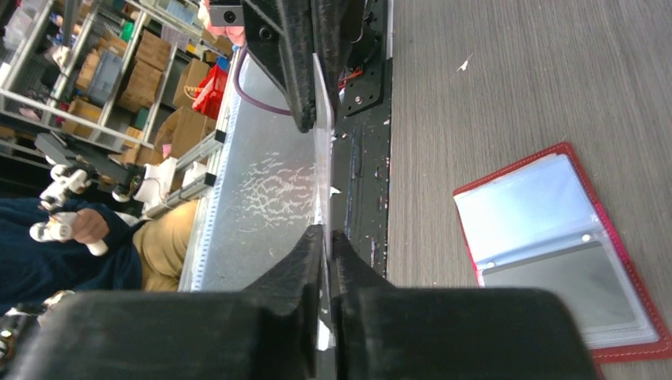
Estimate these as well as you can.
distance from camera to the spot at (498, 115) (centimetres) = 32.9
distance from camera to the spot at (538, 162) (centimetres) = 28.0
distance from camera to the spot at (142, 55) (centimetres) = 356.2
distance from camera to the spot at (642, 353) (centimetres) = 20.5
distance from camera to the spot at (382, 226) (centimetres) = 39.3
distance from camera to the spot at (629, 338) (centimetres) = 20.5
